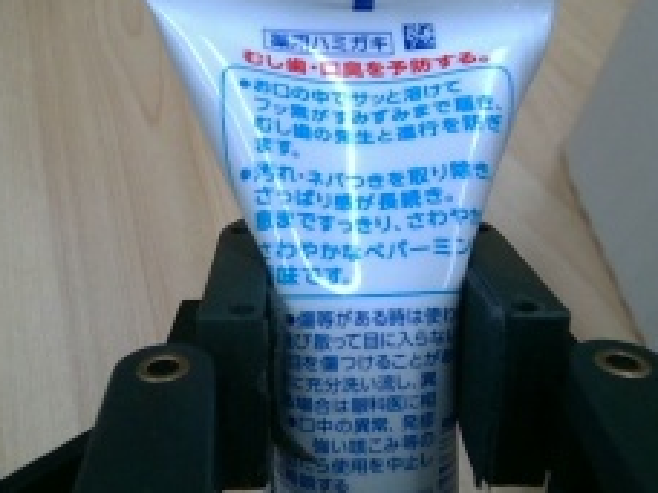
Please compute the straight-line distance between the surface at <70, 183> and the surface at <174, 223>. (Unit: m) approximately 0.043 meters
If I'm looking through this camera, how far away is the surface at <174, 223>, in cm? approximately 21.0 centimeters
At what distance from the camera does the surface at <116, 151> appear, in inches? approximately 8.8 inches
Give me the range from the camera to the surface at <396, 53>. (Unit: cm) approximately 8.2 centimeters
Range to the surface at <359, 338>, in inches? approximately 3.2 inches
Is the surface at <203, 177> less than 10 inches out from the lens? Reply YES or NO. YES
